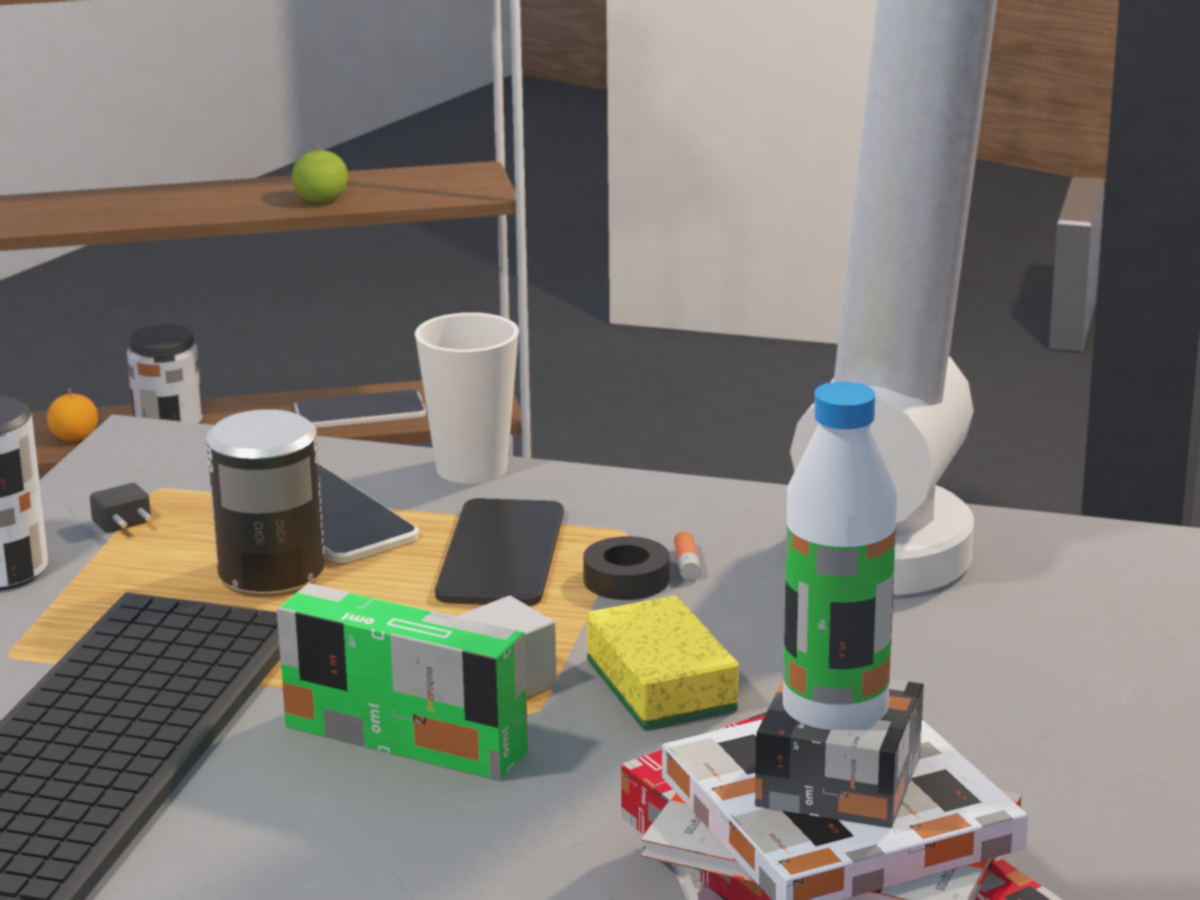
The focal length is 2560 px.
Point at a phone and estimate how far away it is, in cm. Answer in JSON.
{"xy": [500, 551], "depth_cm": 179.0}
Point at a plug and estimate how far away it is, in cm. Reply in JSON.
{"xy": [120, 507], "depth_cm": 183.8}
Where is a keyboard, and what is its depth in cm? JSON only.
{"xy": [119, 734], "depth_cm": 155.4}
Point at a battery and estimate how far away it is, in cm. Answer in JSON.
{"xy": [687, 556], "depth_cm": 176.7}
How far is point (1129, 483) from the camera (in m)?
2.831
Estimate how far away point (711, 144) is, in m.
4.183
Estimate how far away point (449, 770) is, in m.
1.543
